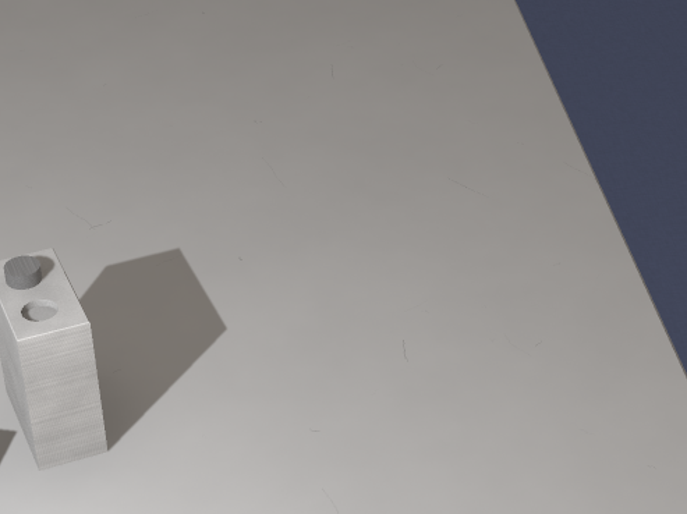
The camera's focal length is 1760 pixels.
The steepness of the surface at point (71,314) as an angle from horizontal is 0 degrees.
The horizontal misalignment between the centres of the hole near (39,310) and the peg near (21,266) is 27 mm.
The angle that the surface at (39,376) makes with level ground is 90 degrees.
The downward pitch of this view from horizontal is 35 degrees.
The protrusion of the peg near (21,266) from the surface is 8 mm.
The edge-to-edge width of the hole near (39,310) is 17 mm.
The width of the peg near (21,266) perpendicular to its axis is 17 mm.
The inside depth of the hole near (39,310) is 4 mm.
